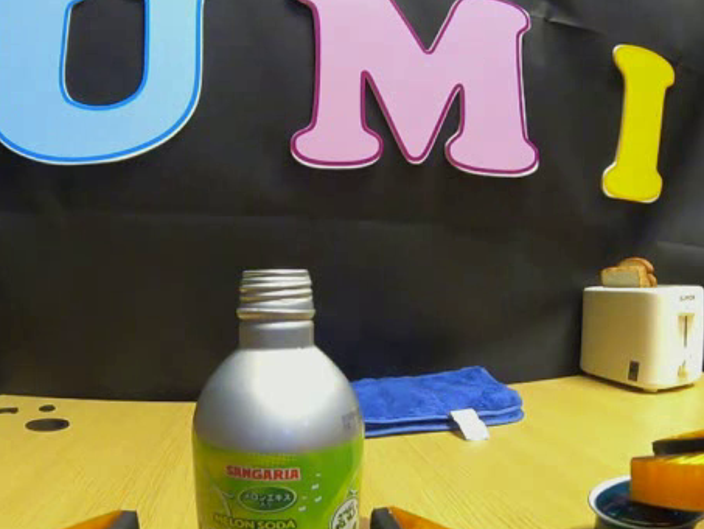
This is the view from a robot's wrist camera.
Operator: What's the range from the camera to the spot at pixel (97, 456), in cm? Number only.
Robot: 38.4
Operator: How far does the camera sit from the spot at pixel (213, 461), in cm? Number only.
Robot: 15.4
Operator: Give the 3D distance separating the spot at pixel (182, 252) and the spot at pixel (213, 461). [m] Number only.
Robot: 0.447
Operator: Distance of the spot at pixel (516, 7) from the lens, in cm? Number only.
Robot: 65.3
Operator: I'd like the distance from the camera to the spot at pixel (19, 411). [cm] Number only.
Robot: 48.7
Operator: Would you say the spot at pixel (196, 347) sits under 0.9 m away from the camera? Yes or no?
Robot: yes
